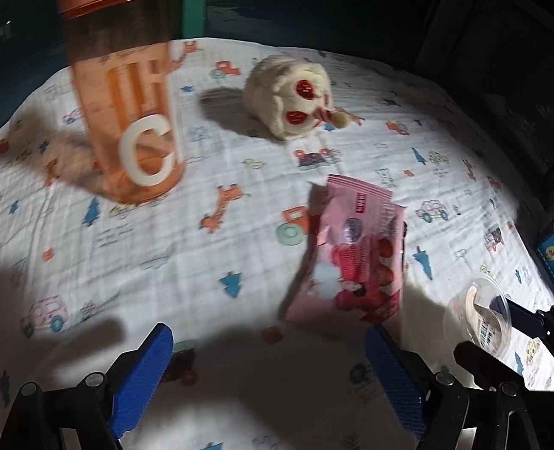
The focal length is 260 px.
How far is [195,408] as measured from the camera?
0.12m

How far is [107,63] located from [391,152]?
0.30 metres

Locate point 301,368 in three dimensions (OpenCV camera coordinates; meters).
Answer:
(0.016, 0.088, 0.144)

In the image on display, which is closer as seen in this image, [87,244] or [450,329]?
[450,329]

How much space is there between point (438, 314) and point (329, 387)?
114mm

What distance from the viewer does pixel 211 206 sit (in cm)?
20.5

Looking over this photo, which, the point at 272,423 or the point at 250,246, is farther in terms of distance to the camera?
the point at 250,246

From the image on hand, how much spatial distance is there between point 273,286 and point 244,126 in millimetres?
185

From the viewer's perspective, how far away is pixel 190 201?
20.5 cm

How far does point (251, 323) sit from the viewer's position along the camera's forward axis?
0.513 ft

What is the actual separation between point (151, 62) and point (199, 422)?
0.709 feet

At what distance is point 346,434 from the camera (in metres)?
0.12

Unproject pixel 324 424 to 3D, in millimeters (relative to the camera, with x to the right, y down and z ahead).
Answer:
(31, 120, 124)

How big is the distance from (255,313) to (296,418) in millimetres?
73

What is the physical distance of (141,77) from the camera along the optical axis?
124mm

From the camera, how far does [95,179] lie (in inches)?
8.13

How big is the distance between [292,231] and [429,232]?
142 millimetres

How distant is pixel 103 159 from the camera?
0.16 metres

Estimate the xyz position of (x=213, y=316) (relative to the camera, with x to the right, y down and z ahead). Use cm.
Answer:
(-4.0, 5.8, 15.5)

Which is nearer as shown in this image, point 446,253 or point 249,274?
point 249,274

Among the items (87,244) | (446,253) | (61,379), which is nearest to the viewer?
(61,379)

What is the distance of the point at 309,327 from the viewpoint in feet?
0.52

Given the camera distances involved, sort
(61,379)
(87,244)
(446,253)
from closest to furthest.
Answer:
1. (61,379)
2. (87,244)
3. (446,253)
